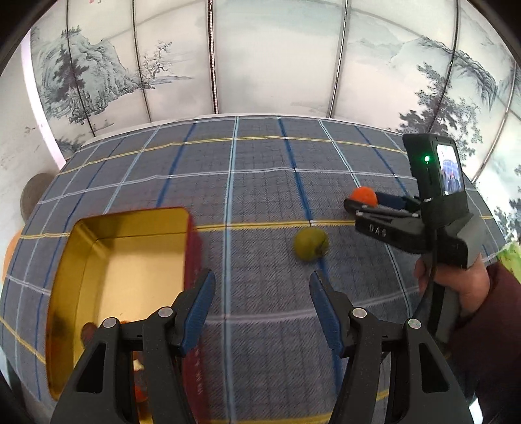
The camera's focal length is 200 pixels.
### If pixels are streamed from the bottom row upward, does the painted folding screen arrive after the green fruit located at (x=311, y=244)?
yes

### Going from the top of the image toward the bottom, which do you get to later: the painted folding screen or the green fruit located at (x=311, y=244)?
the green fruit

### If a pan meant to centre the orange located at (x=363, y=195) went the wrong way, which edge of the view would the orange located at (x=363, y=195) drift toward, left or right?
right

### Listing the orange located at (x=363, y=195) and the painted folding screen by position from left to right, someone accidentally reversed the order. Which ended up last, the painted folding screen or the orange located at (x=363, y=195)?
the painted folding screen

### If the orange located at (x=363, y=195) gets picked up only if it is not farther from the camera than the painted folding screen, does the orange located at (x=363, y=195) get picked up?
yes

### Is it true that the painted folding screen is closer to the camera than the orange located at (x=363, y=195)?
no

